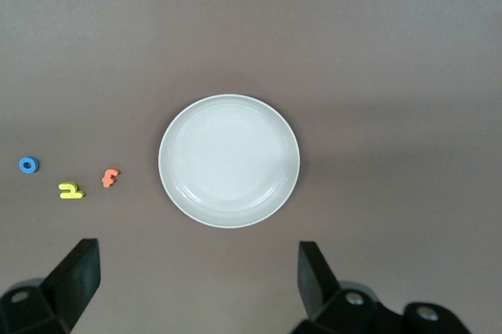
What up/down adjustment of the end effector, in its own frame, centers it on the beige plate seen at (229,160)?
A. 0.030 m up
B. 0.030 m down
B
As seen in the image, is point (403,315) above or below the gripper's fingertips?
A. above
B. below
B
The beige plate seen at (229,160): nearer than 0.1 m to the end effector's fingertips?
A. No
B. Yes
A
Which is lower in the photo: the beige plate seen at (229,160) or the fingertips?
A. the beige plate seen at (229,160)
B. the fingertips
B
